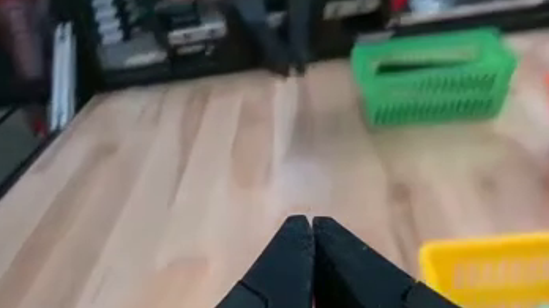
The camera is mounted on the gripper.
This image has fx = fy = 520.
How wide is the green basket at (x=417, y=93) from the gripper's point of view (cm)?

The physical width of the green basket at (x=417, y=93) comes out to 14cm.

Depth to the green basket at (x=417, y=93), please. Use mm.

The distance from the camera to the green basket at (x=417, y=93) is 488mm.

